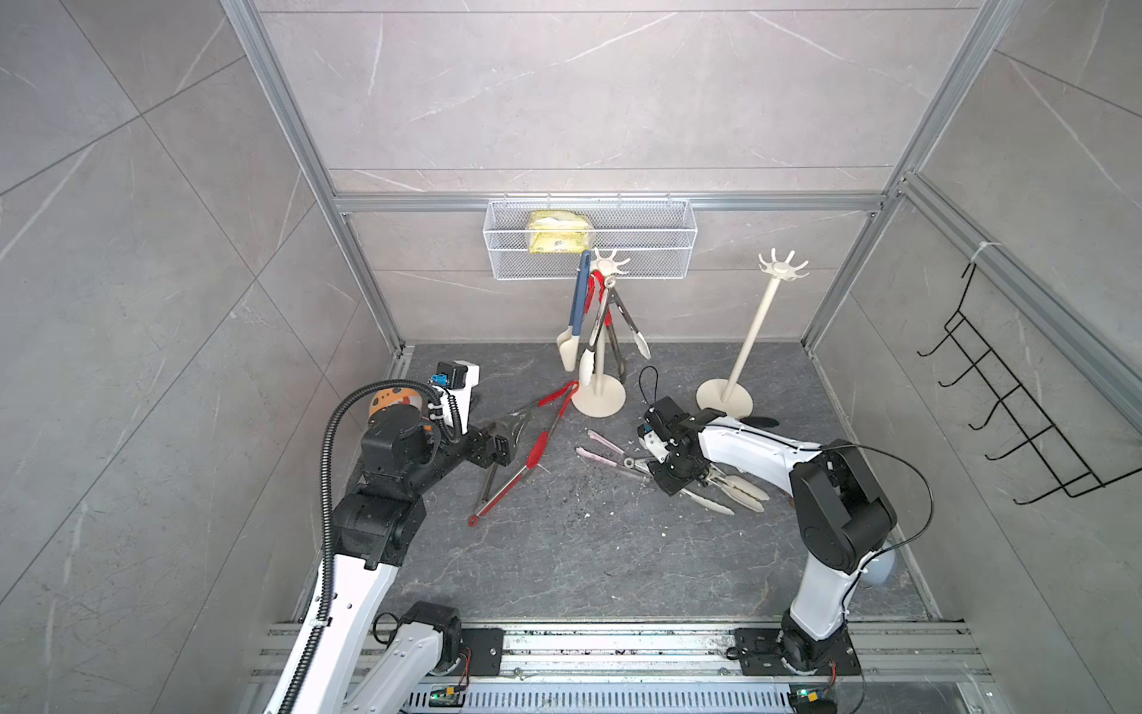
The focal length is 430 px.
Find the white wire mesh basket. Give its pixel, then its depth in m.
(548, 238), 0.875 m
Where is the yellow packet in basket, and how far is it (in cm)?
(552, 231), 88.8 cm
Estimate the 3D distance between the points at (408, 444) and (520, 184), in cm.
65.9
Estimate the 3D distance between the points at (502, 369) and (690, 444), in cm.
63.1
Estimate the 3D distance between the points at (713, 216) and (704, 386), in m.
0.416
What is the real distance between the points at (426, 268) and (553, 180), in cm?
39.5
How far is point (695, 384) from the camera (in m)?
1.138
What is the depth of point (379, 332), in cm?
120.4
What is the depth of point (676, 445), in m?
0.714
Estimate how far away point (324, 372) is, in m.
0.939
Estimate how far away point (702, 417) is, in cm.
70.8
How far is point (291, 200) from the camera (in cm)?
83.6
